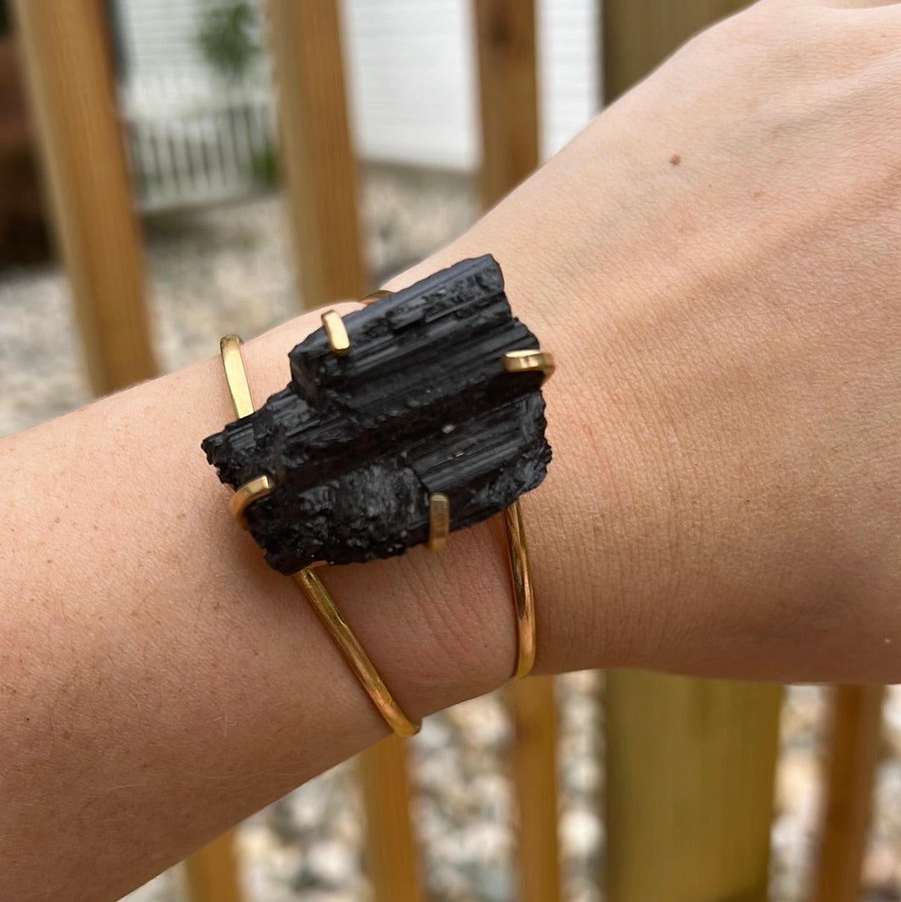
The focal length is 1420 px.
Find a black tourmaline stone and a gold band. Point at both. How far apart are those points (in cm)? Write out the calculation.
Black tourmaline stone: at (392, 425), depth ≈ 18.6 cm
Gold band: at (324, 598), depth ≈ 19.3 cm
Offset in the image plane ≈ 2.5 cm
Depth offset = 19.3 − 18.6 = 0.7 cm
Total distance = √(offset in the image plane² + depth offset²) = √(2.5² + 0.7²) = 2.6 cm
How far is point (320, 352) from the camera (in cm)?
18.6
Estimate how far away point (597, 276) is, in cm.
20.8
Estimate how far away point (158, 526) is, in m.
0.194
